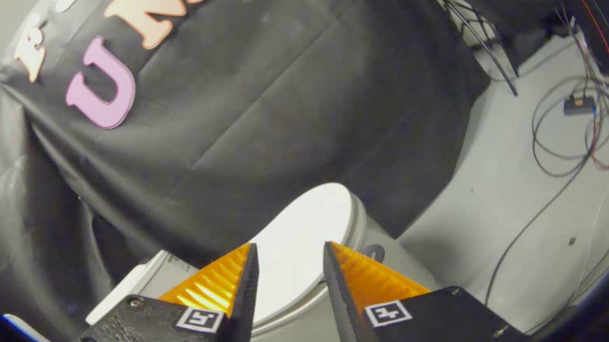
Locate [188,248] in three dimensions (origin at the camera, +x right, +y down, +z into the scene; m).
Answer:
(-0.375, 0.311, 0.738)

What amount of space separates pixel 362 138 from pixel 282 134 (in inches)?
8.63

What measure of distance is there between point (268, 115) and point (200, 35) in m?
0.34

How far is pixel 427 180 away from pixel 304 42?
1.966ft

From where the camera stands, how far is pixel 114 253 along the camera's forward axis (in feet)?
1.87

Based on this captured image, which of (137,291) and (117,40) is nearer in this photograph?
(137,291)

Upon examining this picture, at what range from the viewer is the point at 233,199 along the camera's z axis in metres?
0.70

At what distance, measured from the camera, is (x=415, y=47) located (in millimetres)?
631

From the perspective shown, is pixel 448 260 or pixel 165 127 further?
pixel 165 127

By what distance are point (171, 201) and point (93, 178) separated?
1.188ft

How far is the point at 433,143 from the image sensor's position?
706mm

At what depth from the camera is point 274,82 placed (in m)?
0.61

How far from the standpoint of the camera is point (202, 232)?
0.73m

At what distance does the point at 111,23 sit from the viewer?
0.53m

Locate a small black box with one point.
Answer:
(579, 105)

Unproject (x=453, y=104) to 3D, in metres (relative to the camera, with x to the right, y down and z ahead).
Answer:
(0.516, -0.238, 0.721)

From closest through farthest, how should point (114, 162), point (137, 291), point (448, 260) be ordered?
point (137, 291)
point (448, 260)
point (114, 162)

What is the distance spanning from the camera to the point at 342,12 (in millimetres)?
557
